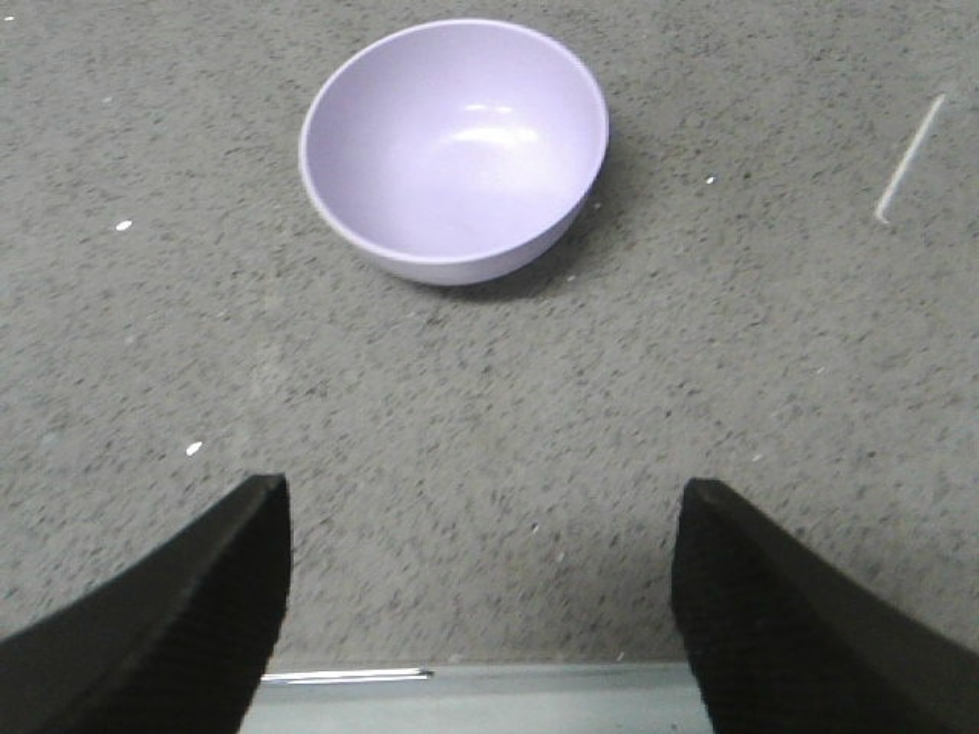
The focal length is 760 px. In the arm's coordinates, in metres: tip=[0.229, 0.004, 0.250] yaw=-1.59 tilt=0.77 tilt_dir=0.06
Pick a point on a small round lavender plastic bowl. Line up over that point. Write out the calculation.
Small round lavender plastic bowl: at (453, 144)
Where the gripper would land: (512, 609)
Error right in the picture ≈ -0.027 m
Error up in the picture ≈ 0.217 m
Picture right, in the arm's axes = (cos(yaw), sin(yaw)) = (cos(-1.59), sin(-1.59)) = (-0.019, -1.000)
Picture up, in the arm's axes = (-sin(yaw), cos(yaw)) = (1.000, -0.019)
Move = error right × picture right + error up × picture up = -0.027 × (-0.019, -1.000) + 0.217 × (1.000, -0.019) = (0.218, 0.023) m
Target = tip + move = (0.229, 0.004) + (0.218, 0.023) = (0.447, 0.027) m
Length of the move = √(0.218² + 0.023²) = 0.219 m
Lined up before the move (within 0.02 m)? 0.219 ≥ 0.02, so no
